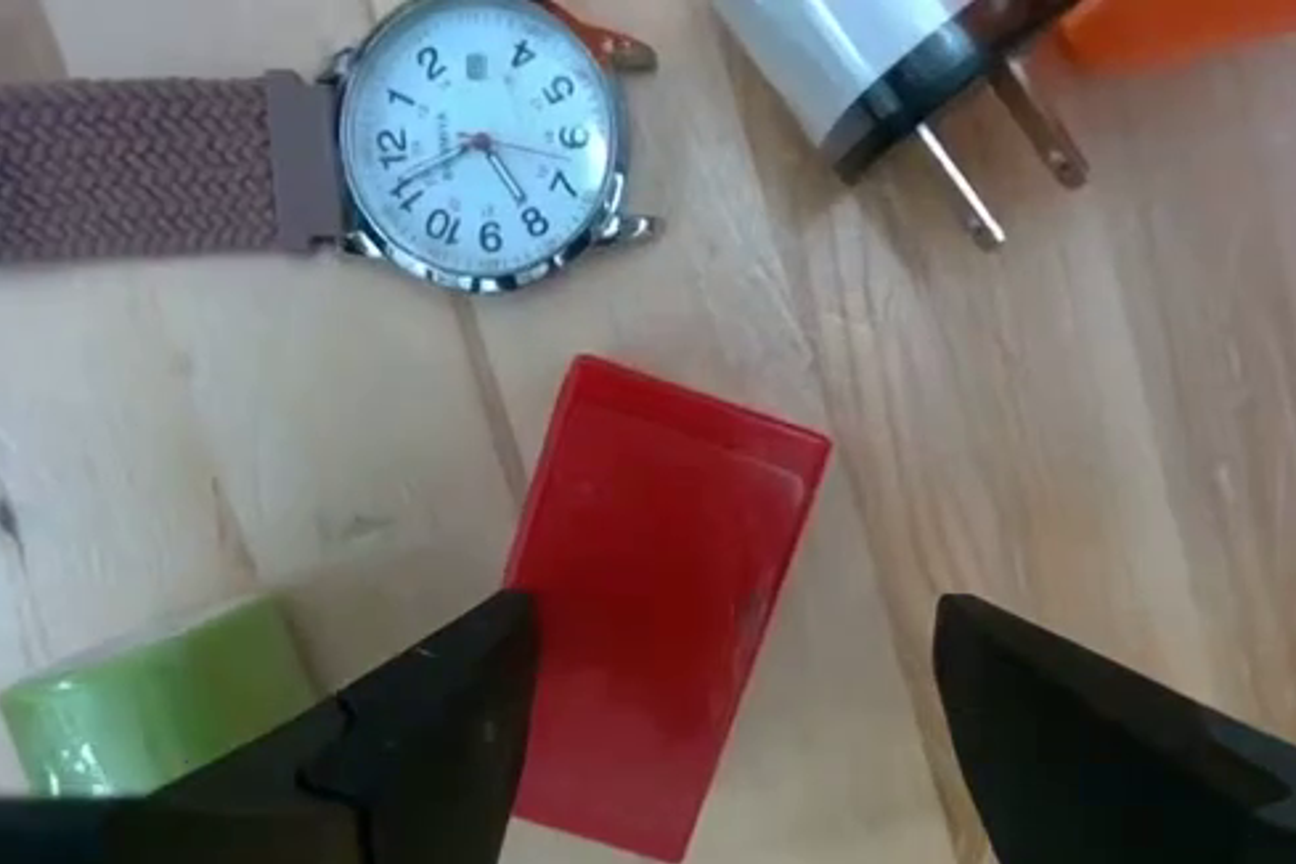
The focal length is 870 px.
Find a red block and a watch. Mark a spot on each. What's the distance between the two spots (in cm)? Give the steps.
Red block: at (663, 637), depth ≈ 11.0 cm
Watch: at (470, 162), depth ≈ 11.3 cm
Offset across the image ≈ 6.7 cm
Depth offset = 11.3 - 11.0 = 0.3 cm
Distance = sqrt(offset across the image^2 + depth offset^2) = sqrt(6.7^2 + 0.3^2) = 6.7 cm
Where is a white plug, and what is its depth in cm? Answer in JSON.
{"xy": [867, 78], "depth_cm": 9.1}
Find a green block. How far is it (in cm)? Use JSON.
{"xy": [152, 703], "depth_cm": 10.2}
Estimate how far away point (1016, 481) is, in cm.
12.4
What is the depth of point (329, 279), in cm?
12.3
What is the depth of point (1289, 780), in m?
0.06
